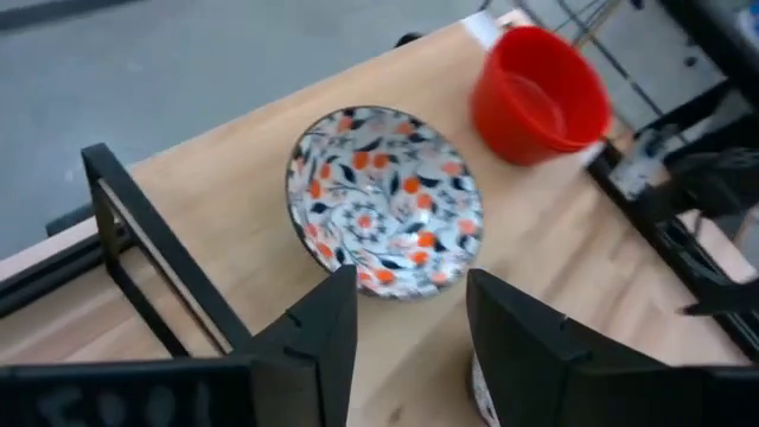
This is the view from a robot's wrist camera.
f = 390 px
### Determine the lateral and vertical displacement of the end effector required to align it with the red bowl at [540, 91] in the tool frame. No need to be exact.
right by 142 mm / up by 43 mm

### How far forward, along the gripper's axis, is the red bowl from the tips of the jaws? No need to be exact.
approx. 295 mm

